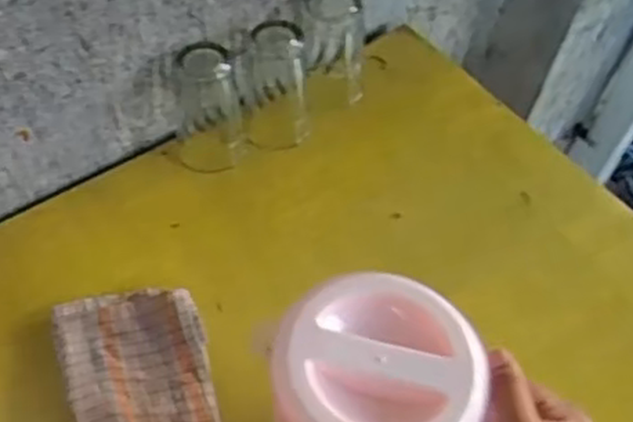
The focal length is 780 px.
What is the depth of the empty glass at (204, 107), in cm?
82.8
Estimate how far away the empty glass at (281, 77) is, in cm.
84.2
